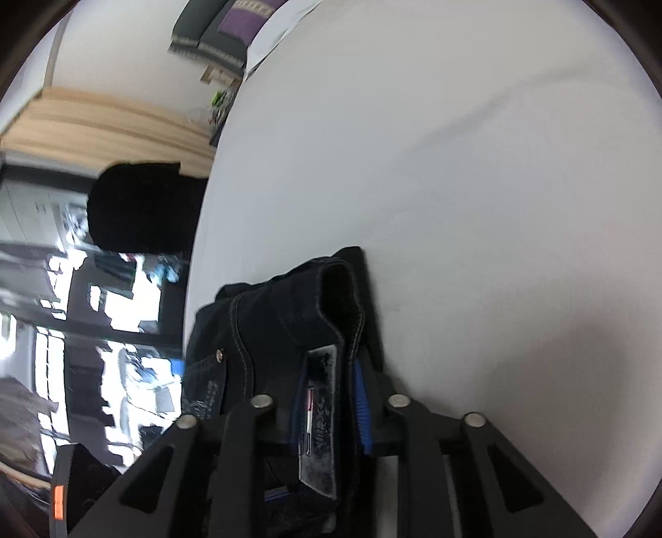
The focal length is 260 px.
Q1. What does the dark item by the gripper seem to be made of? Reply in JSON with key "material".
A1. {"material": "denim"}

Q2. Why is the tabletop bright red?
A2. The tabletop isn't red; it is white.

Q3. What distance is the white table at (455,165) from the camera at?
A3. Around 0.096 m

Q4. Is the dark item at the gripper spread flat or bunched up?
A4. Bunched up

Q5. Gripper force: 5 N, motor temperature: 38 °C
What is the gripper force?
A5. The gripper force is 5 N.

